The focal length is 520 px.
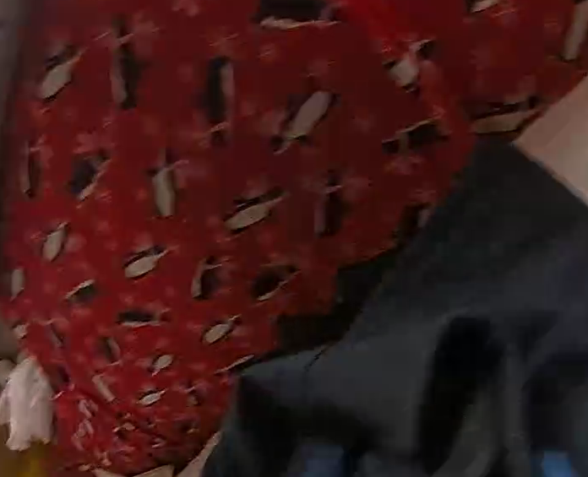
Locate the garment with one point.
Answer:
(465, 416)

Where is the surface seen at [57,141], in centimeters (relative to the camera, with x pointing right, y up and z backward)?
(-18.4, 7.8, -36.5)

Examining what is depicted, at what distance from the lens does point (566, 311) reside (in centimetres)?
16.2

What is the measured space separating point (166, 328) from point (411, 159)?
0.940 feet

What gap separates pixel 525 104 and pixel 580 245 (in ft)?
0.524

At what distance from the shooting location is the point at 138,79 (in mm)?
329

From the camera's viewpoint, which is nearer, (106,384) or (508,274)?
(508,274)

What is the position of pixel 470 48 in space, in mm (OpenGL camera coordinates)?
(100, 119, -290)

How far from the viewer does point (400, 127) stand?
1.090 ft

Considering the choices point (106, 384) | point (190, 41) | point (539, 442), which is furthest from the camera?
point (106, 384)

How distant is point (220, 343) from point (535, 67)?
368 mm

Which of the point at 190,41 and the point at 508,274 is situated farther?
the point at 190,41

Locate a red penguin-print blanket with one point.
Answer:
[271, 80]

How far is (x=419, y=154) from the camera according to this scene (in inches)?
13.52

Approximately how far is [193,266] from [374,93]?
21.0cm

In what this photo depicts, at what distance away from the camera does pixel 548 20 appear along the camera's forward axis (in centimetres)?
26.6

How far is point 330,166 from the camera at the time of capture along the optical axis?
360 mm

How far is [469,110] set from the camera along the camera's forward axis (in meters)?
0.315

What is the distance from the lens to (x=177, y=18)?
300 mm
